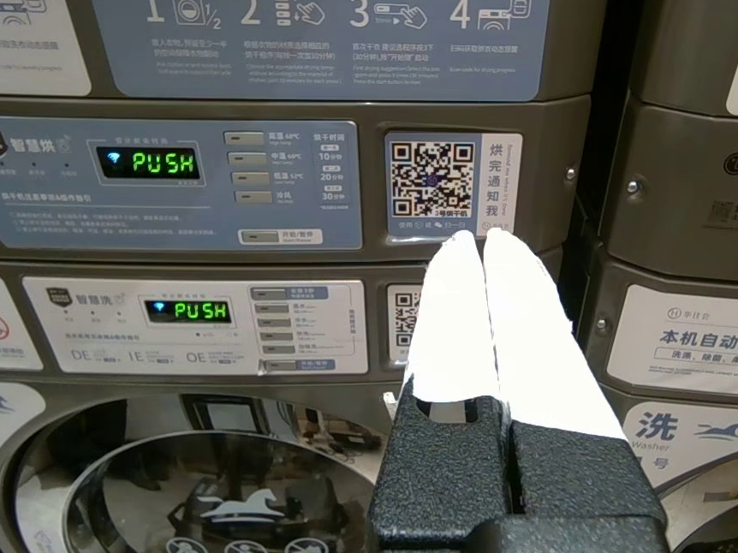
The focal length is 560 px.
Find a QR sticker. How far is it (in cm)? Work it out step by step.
Location: (431, 163)
Endpoints: (390, 179), (473, 179)
Span in pixels = 473 - 390 = 83 px
Actual span ~ 6.2 cm
Depth = focal length * actual span / span in pixels = 560 * 6.2 / 83 = 41.8 cm
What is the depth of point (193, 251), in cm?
43.5
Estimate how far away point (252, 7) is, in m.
0.343
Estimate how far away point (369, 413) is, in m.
0.547
